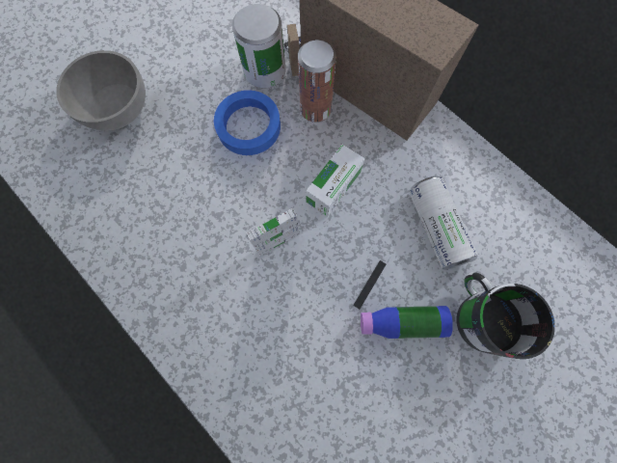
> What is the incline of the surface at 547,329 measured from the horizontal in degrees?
88°
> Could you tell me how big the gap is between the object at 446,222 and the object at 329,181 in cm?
8.1 centimetres
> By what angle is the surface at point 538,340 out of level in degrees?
89°
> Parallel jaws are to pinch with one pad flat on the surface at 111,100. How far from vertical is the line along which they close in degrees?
0°
